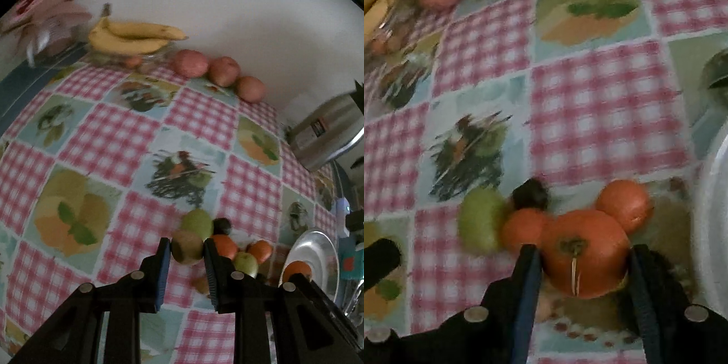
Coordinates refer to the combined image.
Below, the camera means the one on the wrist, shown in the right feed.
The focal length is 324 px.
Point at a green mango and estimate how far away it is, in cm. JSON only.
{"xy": [480, 220], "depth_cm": 21.2}
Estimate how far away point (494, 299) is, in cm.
8.7
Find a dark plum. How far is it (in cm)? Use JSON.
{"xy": [531, 194], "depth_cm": 22.3}
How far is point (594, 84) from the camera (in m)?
0.265
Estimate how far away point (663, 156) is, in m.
0.226
